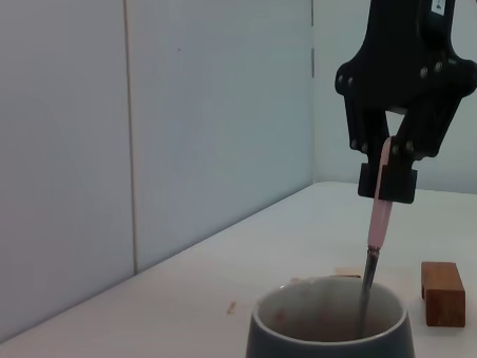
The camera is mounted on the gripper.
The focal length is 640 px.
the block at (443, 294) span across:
3 cm
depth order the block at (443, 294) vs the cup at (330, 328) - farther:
the block
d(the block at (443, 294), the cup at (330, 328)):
16 cm
